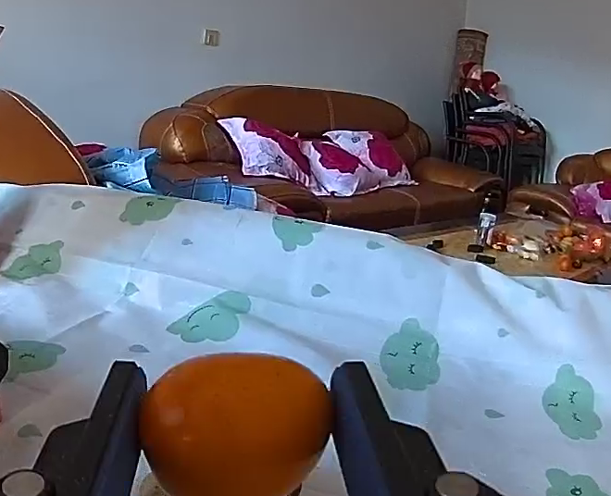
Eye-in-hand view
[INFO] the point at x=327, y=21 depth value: 341 cm.
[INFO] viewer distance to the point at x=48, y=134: 133 cm.
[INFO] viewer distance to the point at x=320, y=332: 40 cm.
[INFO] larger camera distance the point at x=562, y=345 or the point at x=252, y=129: The point at x=252, y=129.
